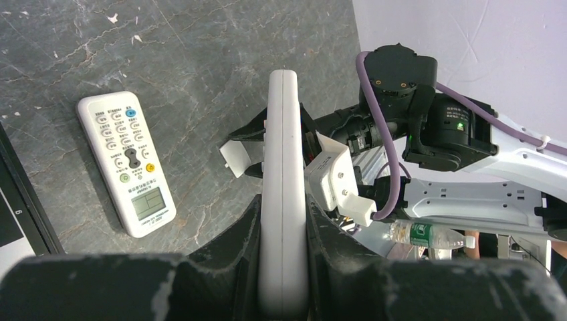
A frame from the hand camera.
The spot at pixel <277, 125> is at a depth of 5.3 in.
Measured from the camera, the spot at pixel <310, 276> is 3.6 in away.
The estimated depth of the spot at pixel <384, 25> from the camera is 28.3 in.
The estimated depth of the spot at pixel <194, 29> from the camera is 13.3 in.
Taking depth into account, the spot at pixel <384, 25> and the spot at pixel <50, 222> are 29.9 in apart.
The z-distance from the camera to the spot at pixel <132, 104> is 10.3 in.
